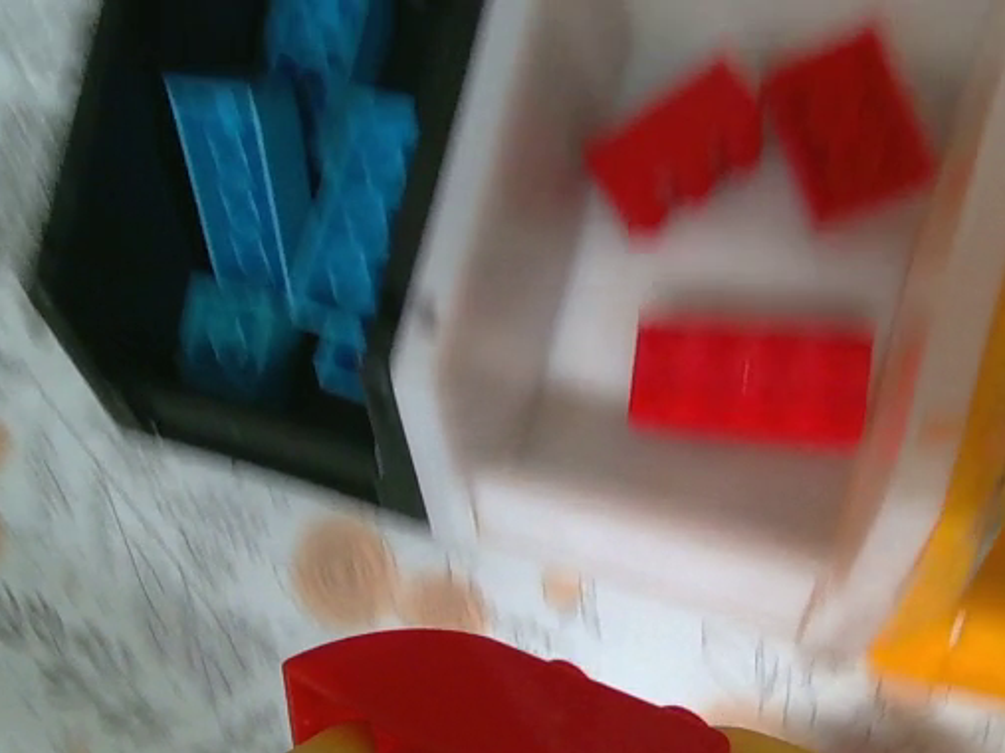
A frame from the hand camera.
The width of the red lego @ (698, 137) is 2.8 centimeters.
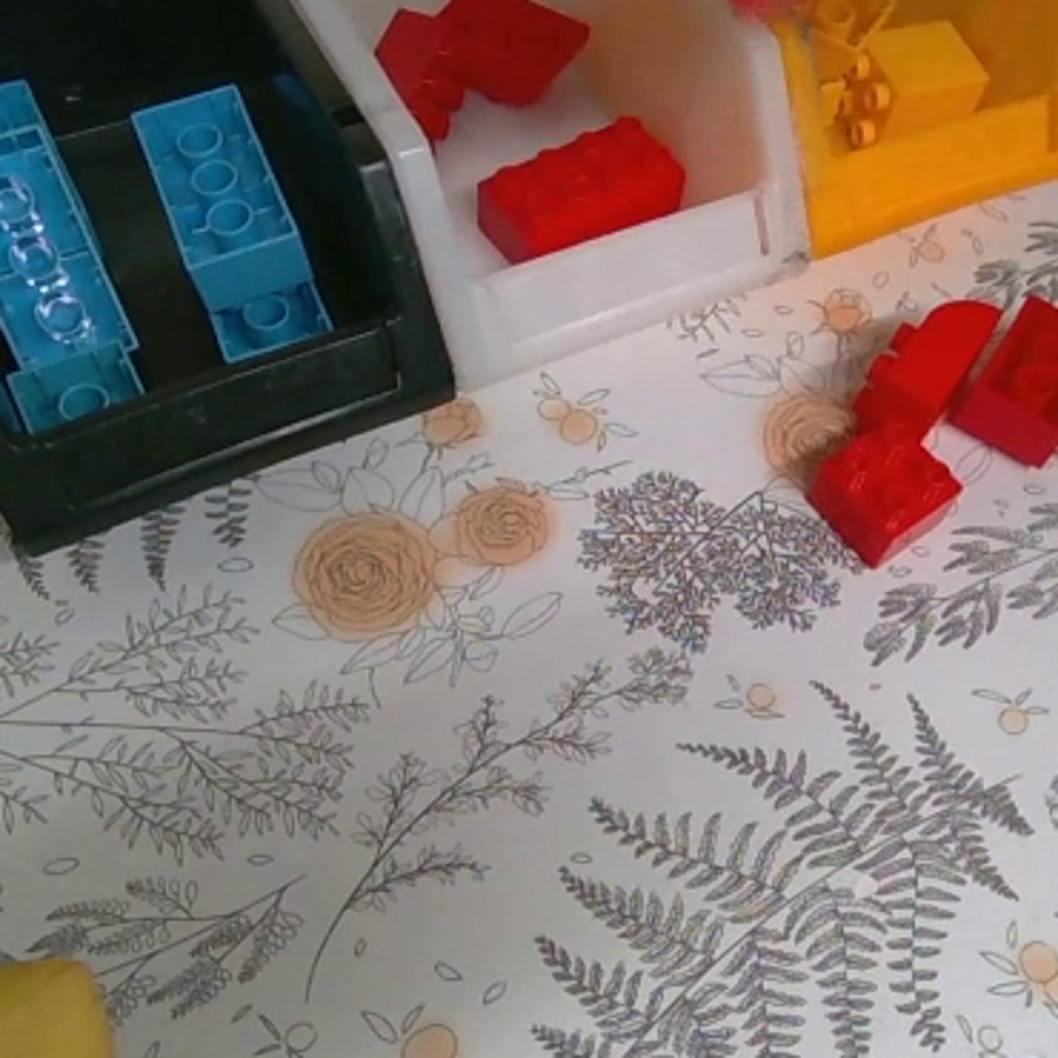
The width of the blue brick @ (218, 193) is 3.2 centimeters.
